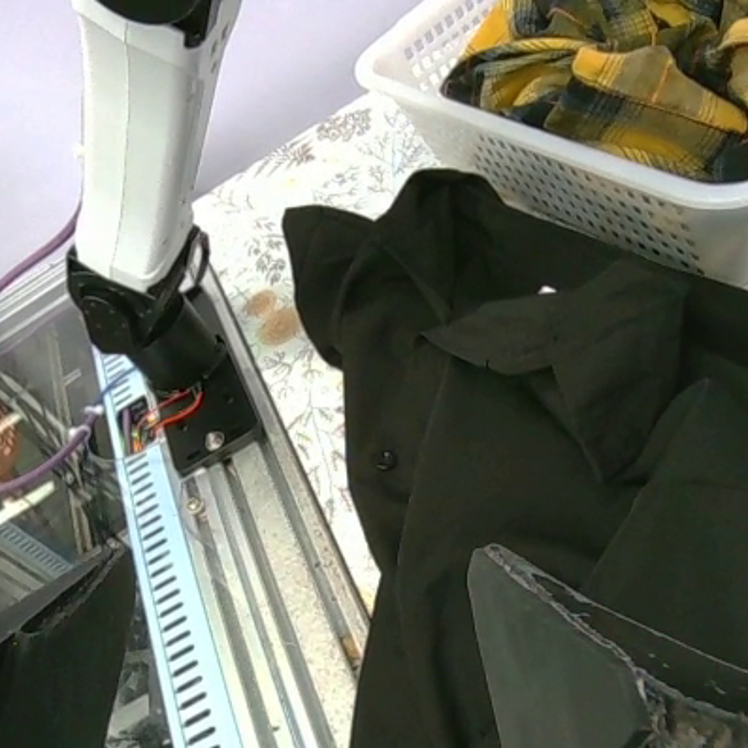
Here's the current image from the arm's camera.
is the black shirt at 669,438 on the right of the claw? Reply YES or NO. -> YES.
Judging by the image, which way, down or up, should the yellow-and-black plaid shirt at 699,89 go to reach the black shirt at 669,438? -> down
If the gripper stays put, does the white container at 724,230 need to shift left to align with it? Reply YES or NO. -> YES.
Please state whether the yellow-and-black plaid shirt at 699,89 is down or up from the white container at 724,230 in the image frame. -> up
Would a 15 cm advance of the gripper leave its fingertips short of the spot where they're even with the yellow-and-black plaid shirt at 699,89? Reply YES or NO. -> YES.
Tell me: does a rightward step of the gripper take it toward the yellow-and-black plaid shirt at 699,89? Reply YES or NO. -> YES.
